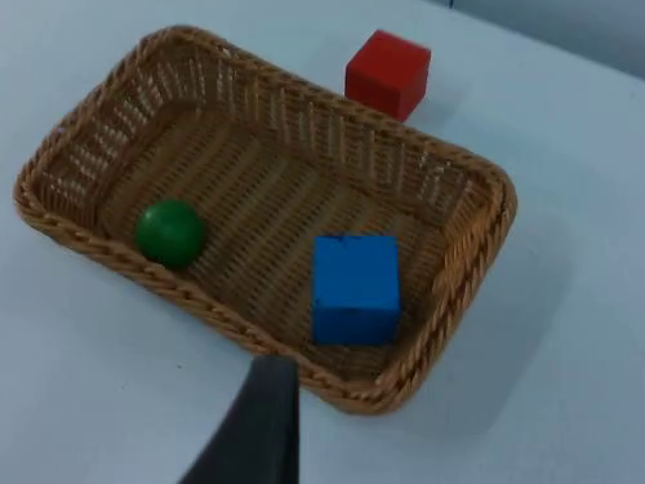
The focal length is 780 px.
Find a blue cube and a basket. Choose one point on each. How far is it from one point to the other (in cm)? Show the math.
Blue cube: pixel (356, 288), depth: about 45.7 cm
Basket: pixel (80, 235), depth: about 48.8 cm
Difference in the image plane: about 17.1 cm
Depth difference = 48.8 - 45.7 = 3.1 cm
Distance = sqrt(difference in the image plane^2 + depth difference^2) = sqrt(17.1^2 + 3.1^2) = 17.4 cm
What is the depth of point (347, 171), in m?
0.564
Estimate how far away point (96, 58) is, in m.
0.672
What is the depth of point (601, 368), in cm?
49.2
